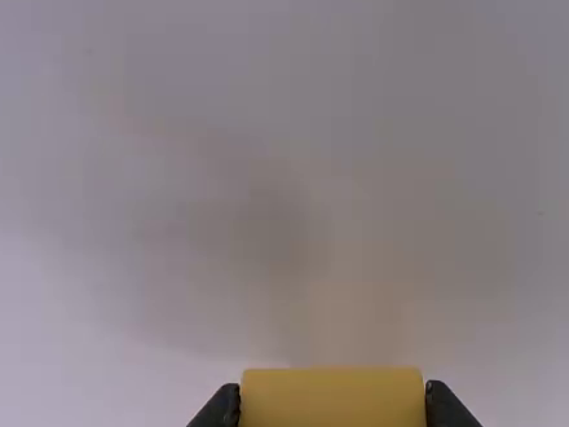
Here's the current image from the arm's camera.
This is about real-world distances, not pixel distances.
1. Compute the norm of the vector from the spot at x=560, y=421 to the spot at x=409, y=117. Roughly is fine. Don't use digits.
ten centimetres
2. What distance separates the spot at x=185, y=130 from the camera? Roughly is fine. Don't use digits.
ten centimetres
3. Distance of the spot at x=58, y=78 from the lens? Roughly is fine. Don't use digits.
ten centimetres
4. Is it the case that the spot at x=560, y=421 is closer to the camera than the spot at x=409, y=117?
nope
